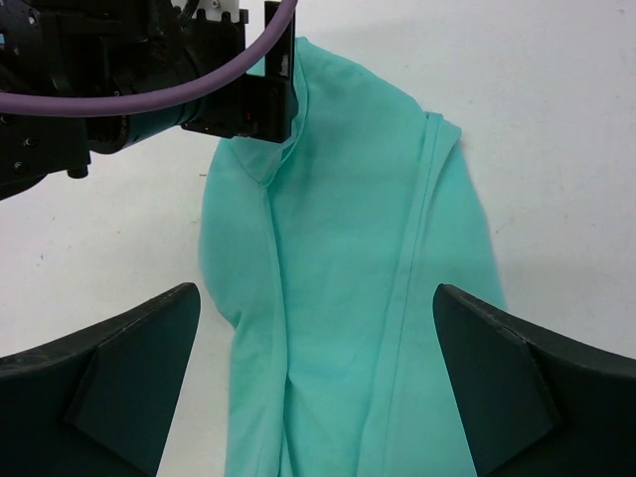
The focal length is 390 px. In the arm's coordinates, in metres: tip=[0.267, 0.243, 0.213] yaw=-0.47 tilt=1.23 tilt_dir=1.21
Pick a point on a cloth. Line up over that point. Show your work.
Cloth: at (336, 228)
Going straight down, the gripper lands at: (385, 338)
Offset right in the image ≈ -0.040 m
Offset up in the image ≈ 0.106 m
Image right, in the arm's axes = (cos(yaw), sin(yaw)) = (cos(-0.47), sin(-0.47)) = (0.892, -0.453)
Image up, in the arm's axes = (-sin(yaw), cos(yaw)) = (0.453, 0.892)
Move = offset right * image right + offset up * image up = -0.040 * (0.892, -0.453) + 0.106 * (0.453, 0.892) = (0.012, 0.113) m
Target = tip + move = (0.267, 0.243) + (0.012, 0.113) = (0.279, 0.356) m
Length of the move = sqrt(0.012^2 + 0.113^2) = 0.114 m
Lined up before moving (within 0.02 m)? 0.114 >= 0.02, so no
